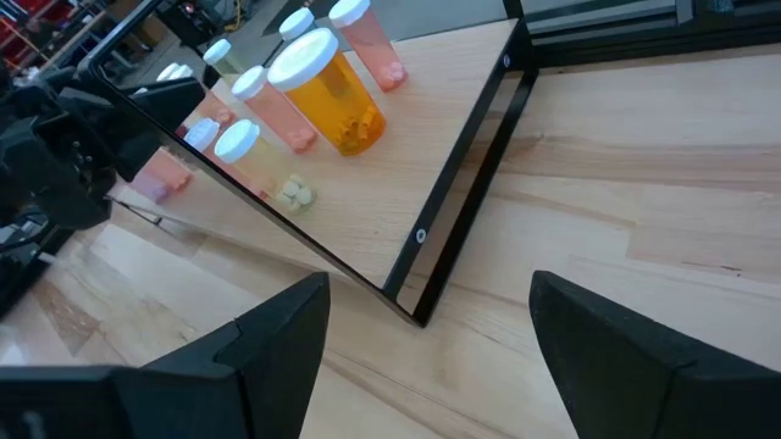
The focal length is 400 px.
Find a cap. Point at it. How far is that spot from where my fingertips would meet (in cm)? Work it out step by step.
Where the fingertips would meet: pixel (427, 287), depth ≈ 10.9 cm
Cap: pixel (305, 59), depth ≈ 19.4 cm
Ahead = object depth − fingertip depth = 19.4 − 10.9 = 8.5 cm
Right of the fingertips ≈ -5.0 cm
Down from the fingertips ≈ -9.6 cm
Total distance = √(ahead² + right² + down²) = √(8.5² + (-5.0)² + (-9.6)²) = 13.8 cm
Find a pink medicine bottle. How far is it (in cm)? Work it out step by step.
Pixel: (367, 28)
Opposite edges: (355, 51), (385, 35)
Apparent span = √((385 − 355)² + (51 − 35)²) = 34 px
Real span ≈ 2.0 cm
Depth = focal length × real span / apparent span = 400 × 2.0 / 34 = 23.5 cm
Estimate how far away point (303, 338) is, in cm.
8.6
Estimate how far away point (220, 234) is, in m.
0.275
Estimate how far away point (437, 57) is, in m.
0.246
